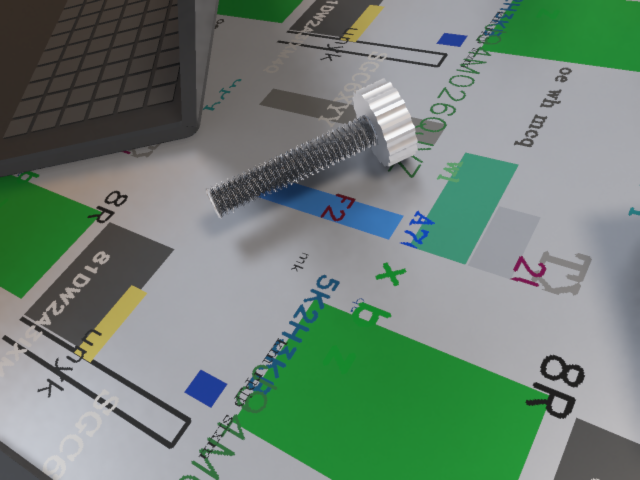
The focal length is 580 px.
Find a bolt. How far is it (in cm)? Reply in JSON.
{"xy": [372, 127], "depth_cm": 26.6}
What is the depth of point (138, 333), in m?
0.256
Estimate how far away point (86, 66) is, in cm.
38.8
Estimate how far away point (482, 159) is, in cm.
27.2
